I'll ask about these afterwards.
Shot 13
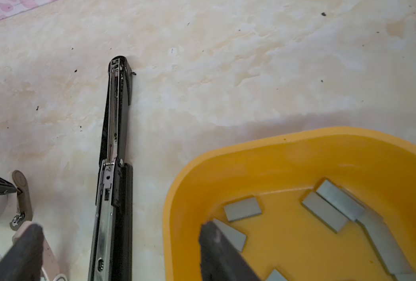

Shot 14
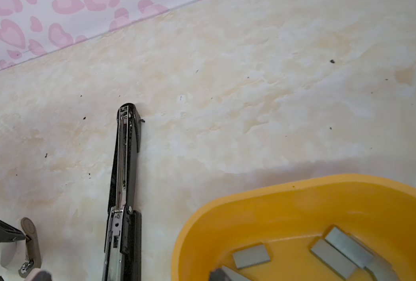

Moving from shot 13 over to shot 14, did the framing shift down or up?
up

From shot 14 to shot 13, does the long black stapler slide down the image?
no

